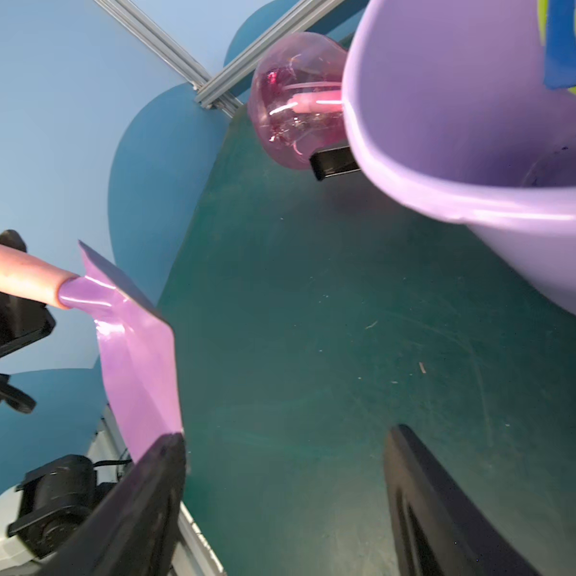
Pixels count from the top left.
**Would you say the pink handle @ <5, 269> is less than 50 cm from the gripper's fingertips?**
Yep

